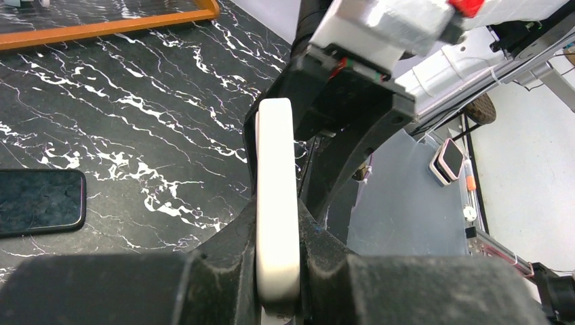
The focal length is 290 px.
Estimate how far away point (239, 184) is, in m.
0.49
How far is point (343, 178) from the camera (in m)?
0.22
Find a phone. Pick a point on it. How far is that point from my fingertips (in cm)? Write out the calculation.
Where the fingertips would meet: at (277, 200), depth ≈ 14.9 cm
Phone: at (43, 193), depth ≈ 33.4 cm
Ahead = object depth - fingertip depth = 33.4 - 14.9 = 18.5 cm
Right of the fingertips ≈ -27.4 cm
Down from the fingertips ≈ 1.5 cm
Distance = sqrt(ahead^2 + right^2 + down^2) = sqrt(18.5^2 + (-27.4)^2 + 1.5^2) = 33.1 cm
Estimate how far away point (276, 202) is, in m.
0.09
